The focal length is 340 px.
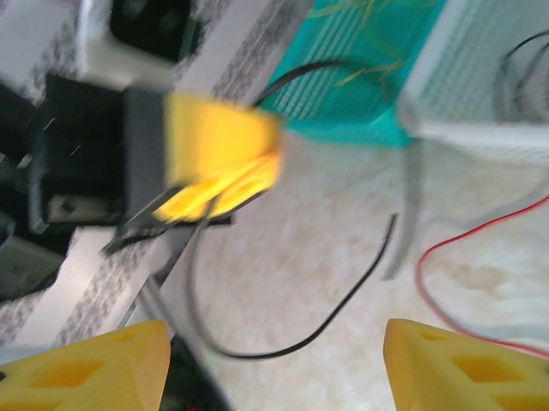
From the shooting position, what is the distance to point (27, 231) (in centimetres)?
21.9

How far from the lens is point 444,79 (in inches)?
13.36

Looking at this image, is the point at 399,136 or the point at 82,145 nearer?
the point at 82,145

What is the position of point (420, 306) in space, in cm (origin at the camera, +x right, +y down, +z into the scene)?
(14.4, 9.6, 33.0)

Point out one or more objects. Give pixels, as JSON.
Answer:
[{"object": "red cable", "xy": [419, 271]}]

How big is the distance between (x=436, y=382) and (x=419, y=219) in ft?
1.093

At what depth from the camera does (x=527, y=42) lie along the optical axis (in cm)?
36.8

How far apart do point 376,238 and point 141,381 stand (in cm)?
35.7

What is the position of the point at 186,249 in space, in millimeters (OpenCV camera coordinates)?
(-182, 84, 695)

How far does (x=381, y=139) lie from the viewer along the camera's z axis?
0.413 metres

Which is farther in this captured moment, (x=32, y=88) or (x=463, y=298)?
(x=32, y=88)

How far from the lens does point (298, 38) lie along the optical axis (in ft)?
1.779

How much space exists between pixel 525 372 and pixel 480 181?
1.087 ft

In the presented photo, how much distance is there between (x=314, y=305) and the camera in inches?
16.36

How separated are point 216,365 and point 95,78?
428 mm

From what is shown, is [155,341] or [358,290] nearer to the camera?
[155,341]

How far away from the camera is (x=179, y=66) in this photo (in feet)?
0.608

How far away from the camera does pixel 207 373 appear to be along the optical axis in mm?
488
